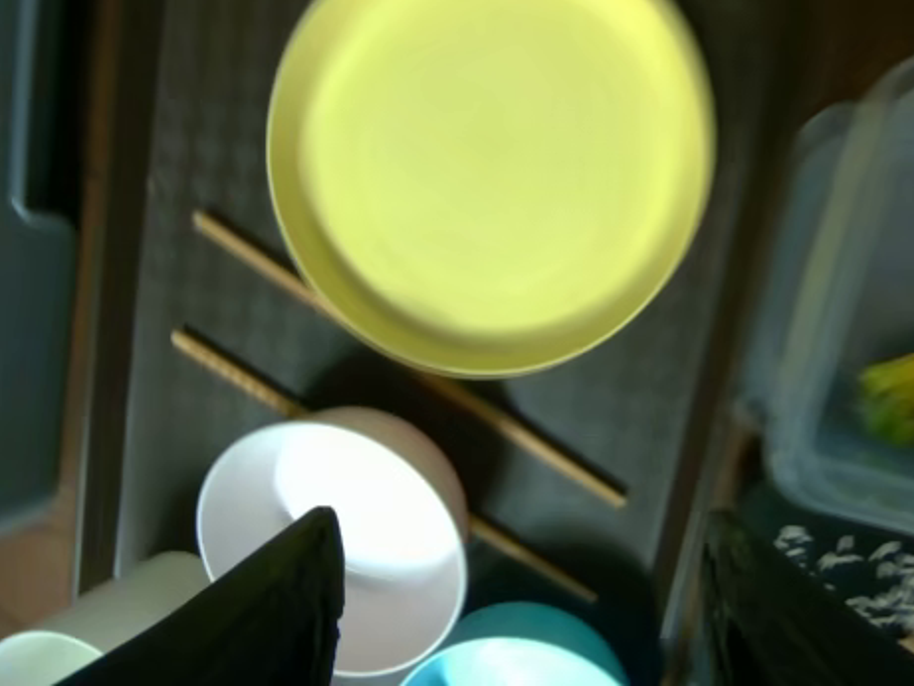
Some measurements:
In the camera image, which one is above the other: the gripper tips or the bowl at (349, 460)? the bowl at (349, 460)
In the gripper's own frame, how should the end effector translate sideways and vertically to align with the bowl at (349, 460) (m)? 0.081 m to the left, 0.119 m down
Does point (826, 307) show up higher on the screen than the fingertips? yes
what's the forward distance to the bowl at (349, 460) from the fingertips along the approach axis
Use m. 0.186 m
